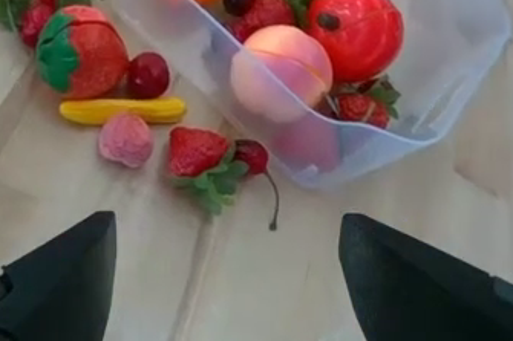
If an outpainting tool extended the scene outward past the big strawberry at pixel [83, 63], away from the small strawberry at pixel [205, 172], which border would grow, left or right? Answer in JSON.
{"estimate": "left"}
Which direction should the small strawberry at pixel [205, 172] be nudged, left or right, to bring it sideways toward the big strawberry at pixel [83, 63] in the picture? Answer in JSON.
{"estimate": "left"}
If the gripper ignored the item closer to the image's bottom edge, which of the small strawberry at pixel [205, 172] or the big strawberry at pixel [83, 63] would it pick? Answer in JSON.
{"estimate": "the big strawberry"}
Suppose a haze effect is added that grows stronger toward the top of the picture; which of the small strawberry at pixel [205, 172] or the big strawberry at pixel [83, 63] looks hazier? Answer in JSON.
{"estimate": "the big strawberry"}
